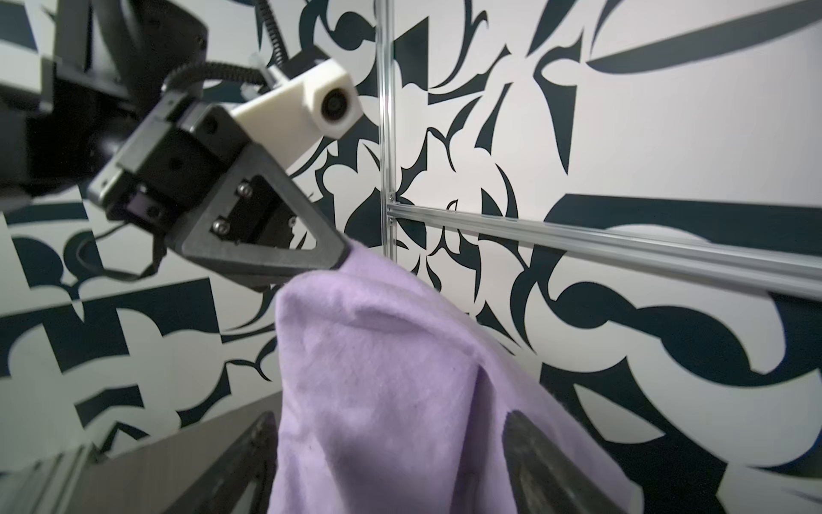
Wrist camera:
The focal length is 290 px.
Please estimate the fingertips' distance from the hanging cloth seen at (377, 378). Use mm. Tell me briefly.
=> From the fingertips, the distance to the hanging cloth seen at (377, 378) comes to 26 millimetres.
